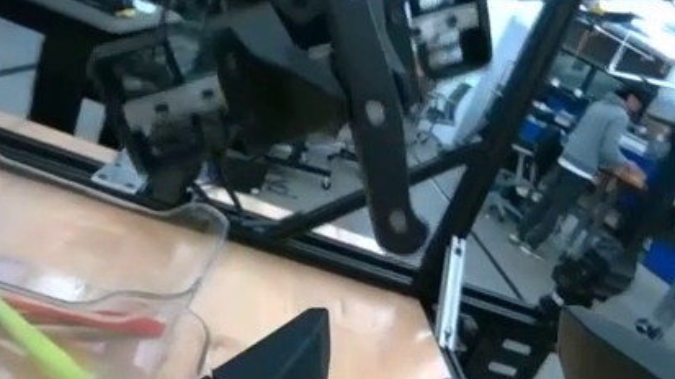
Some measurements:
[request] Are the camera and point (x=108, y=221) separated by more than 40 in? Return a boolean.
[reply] False
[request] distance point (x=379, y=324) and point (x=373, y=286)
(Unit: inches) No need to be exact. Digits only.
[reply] 4
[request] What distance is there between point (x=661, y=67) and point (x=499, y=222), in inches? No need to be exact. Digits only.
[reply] 79
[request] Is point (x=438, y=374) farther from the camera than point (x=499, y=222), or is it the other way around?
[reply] point (x=499, y=222)
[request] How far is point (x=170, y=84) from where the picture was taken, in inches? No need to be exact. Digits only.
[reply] 9
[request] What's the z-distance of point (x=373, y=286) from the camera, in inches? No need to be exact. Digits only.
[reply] 28
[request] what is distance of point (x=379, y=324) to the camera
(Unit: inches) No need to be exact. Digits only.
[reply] 25
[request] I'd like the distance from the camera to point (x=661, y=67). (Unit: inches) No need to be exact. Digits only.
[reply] 181
